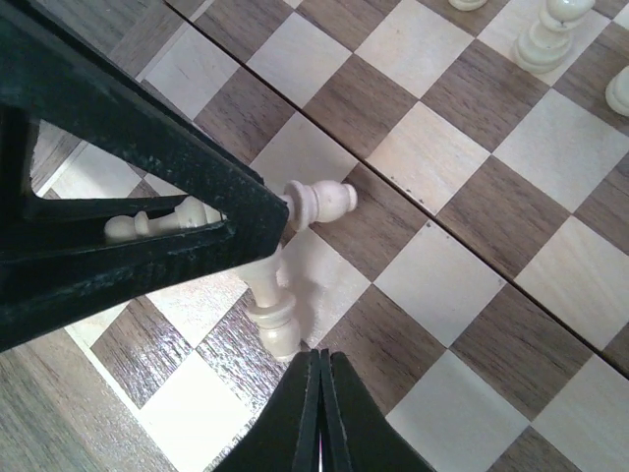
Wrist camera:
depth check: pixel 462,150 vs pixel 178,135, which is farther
Pixel 462,150, it's more distant.
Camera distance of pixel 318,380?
It's 0.081 m away.
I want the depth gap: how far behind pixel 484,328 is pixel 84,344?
About 0.026 m further away.
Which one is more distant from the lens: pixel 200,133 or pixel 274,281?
Pixel 274,281.
